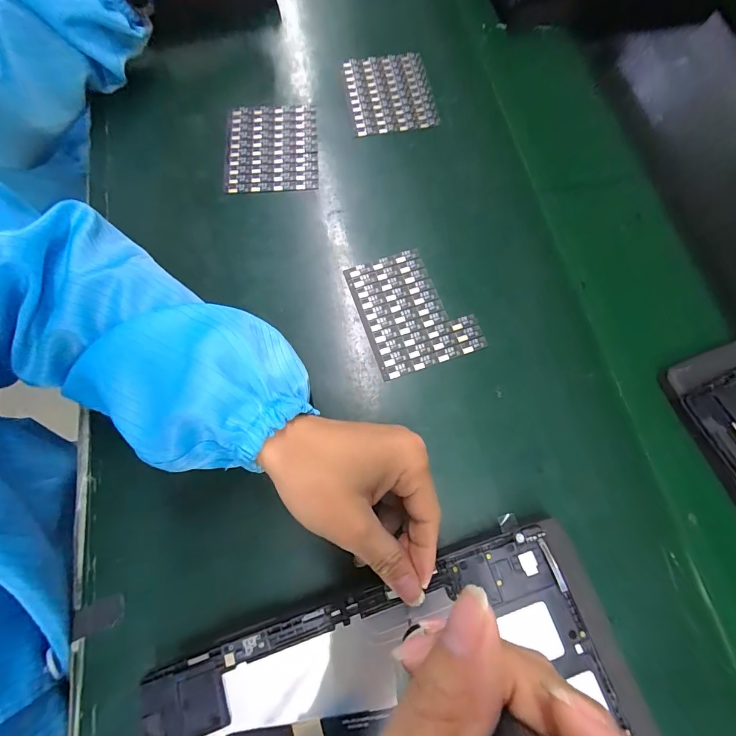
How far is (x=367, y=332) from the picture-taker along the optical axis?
296mm

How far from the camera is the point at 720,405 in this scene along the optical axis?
10.62 inches

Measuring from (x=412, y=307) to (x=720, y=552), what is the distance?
264 mm

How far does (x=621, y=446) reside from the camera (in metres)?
0.273

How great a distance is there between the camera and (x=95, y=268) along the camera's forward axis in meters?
0.217

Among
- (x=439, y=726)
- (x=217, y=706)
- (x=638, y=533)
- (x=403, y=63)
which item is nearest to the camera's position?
(x=439, y=726)

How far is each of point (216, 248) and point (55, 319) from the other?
0.466 ft

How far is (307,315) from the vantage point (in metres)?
0.305

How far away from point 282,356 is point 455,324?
138 millimetres

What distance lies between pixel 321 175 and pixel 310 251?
7.6cm

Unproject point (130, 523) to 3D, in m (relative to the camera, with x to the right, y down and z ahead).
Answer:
(-0.162, 0.106, 0.259)

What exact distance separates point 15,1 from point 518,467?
526 mm

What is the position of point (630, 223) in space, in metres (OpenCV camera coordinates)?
(0.226, -0.125, 0.328)

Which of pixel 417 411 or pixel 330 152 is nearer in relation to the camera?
pixel 417 411

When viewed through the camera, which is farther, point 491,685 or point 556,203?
point 556,203

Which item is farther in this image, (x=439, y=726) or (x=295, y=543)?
(x=295, y=543)

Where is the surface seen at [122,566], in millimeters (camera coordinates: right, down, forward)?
(-162, 131, 252)

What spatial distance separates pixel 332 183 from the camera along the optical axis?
0.338 metres

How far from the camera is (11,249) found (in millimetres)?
198

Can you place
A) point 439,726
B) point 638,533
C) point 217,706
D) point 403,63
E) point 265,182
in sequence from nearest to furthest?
1. point 439,726
2. point 217,706
3. point 638,533
4. point 265,182
5. point 403,63

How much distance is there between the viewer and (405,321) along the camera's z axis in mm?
299

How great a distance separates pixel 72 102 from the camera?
346mm

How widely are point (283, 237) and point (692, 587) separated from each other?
0.385 m
